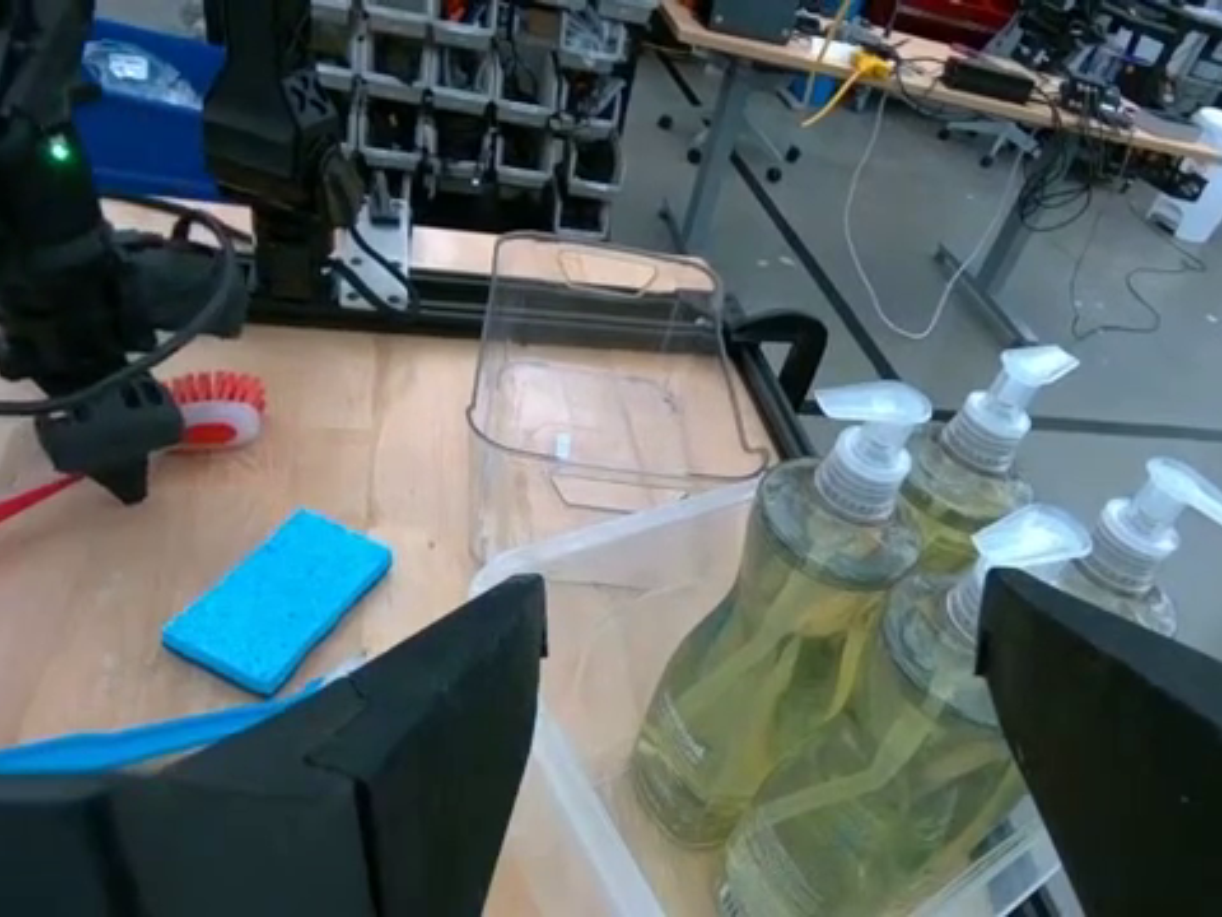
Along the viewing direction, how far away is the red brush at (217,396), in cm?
Roughly 50.5 centimeters
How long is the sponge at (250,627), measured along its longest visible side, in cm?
Roughly 10.1 centimeters
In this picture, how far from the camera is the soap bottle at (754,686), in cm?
Roughly 31.0 centimeters
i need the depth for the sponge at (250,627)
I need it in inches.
Roughly 16.0 inches
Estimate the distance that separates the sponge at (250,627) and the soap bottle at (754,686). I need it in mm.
Roughly 261 millimeters
